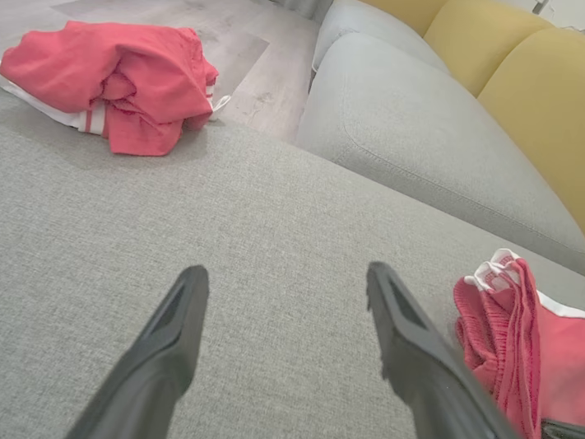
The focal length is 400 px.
How long is the garment @ (130, 72) please in centimetres? Round it. Leave out the unit.

15

Does the width of the garment @ (130, 72) exceed 10 cm? Yes or no?

No.

depth from camera for the garment @ (130, 72)
Use centimetres. Round it. Leave out the unit.

29

